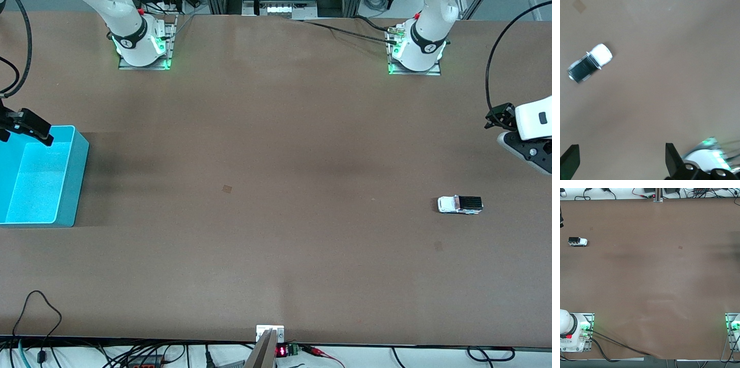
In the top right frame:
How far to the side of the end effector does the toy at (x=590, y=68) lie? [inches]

4.2 inches to the left

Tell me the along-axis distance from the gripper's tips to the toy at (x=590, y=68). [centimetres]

around 24.3 centimetres

